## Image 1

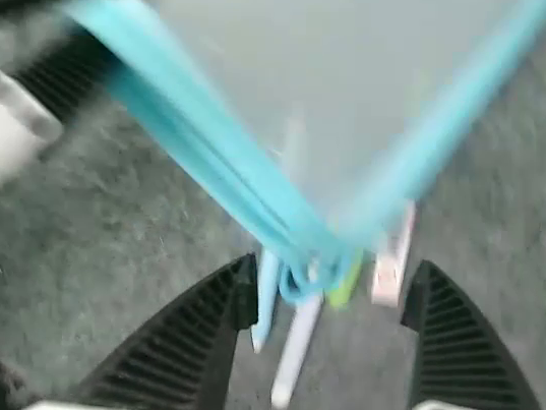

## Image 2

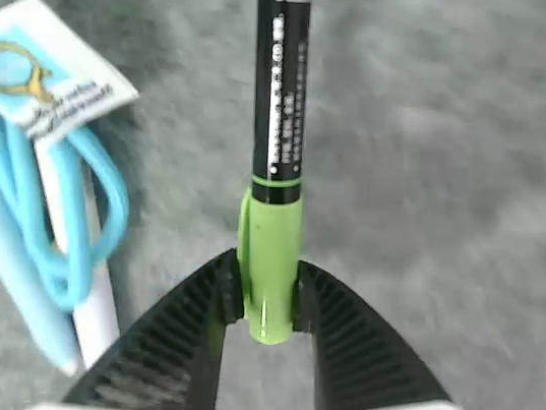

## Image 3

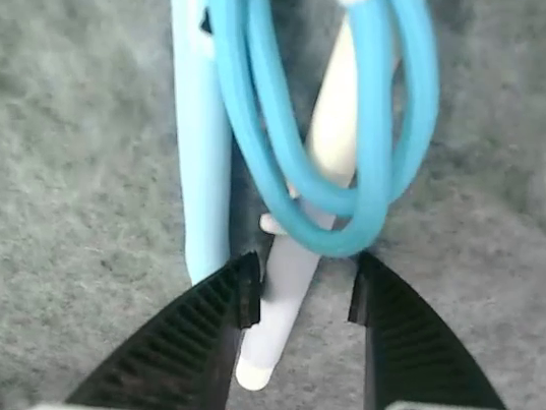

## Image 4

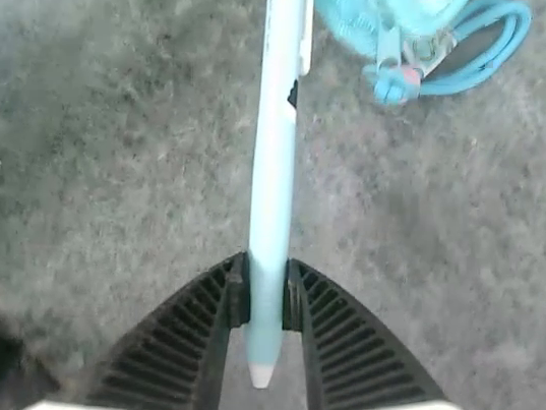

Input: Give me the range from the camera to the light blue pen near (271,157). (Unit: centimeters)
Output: Estimated at 13.0 cm.
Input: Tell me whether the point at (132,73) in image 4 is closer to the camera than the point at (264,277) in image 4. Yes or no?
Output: No.
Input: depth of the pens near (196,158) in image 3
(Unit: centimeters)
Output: Roughly 10.0 cm.
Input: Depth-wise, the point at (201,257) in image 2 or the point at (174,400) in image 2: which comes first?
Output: The point at (174,400) in image 2 sits closer.
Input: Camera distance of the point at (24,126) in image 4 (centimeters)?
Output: Approximately 23.7 cm.
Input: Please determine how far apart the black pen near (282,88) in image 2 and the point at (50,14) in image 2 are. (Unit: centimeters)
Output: Just about 5.4 cm.
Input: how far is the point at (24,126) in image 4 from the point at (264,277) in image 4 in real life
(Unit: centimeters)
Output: About 17.3 cm, straight-line.
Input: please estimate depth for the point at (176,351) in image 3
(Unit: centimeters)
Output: It's roughly 9.4 cm from the lens.
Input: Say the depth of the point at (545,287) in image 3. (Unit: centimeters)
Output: Around 11.8 cm.
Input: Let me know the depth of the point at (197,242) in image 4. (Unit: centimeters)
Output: Approximately 25.2 cm.
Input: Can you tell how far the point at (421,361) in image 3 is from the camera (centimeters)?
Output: 8.9 cm, roughly.
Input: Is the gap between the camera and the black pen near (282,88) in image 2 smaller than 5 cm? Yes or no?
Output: No.
